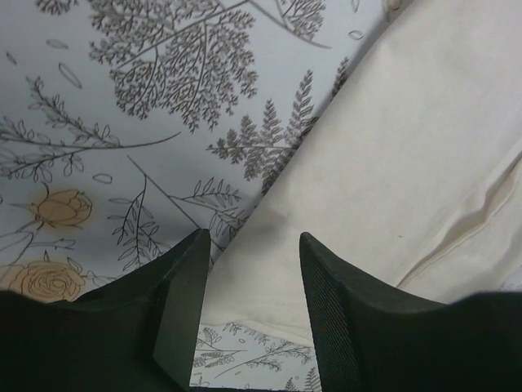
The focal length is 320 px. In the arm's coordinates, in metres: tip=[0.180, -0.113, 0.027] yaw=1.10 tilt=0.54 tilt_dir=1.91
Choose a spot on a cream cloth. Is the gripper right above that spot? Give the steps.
Cream cloth: at (403, 175)
Going straight down, the gripper lands at: (241, 222)
Error right in the image ≈ 0.097 m
Error up in the image ≈ 0.011 m
Image right, in the arm's axes = (cos(yaw), sin(yaw)) = (cos(1.10), sin(1.10)) = (0.454, 0.891)
Image up, in the arm's axes = (-sin(yaw), cos(yaw)) = (-0.891, 0.454)
Move = error right * image right + error up * image up = 0.097 * (0.454, 0.891) + 0.011 * (-0.891, 0.454) = (0.034, 0.091) m
New position = tip + move = (0.180, -0.113) + (0.034, 0.091) = (0.214, -0.022) m
Distance to move = sqrt(0.034^2 + 0.091^2) = 0.097 m
Lined up (within 0.02 m)? 0.097 >= 0.02, so no
